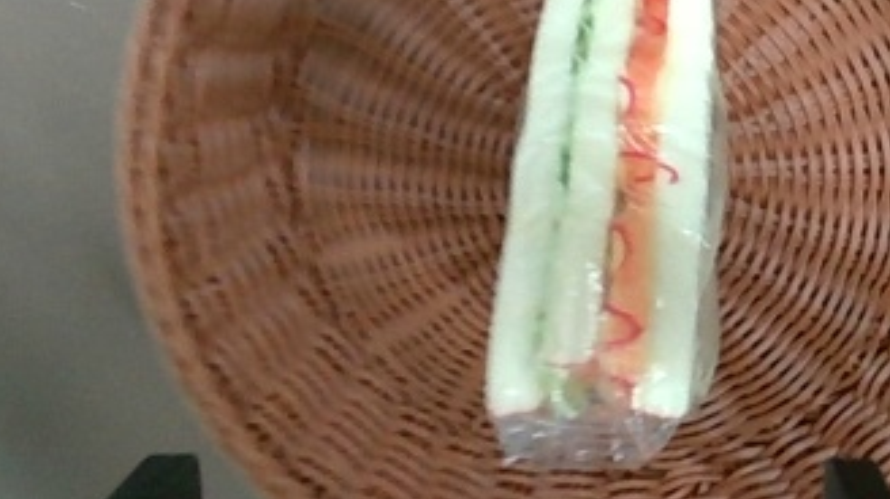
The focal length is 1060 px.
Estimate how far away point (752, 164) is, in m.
0.340
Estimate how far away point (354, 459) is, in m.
0.352
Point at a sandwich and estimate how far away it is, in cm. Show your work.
Location: (614, 204)
Opposite edges: (511, 189), (723, 200)
Size in pixels = sqrt((723 - 511)^2 + (200 - 189)^2) = 212 px
True size: about 5.4 cm
Distance from the camera = focal length * true size / size in pixels = 1060 * 5.4 / 212 = 27.0 cm
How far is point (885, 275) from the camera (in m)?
0.348
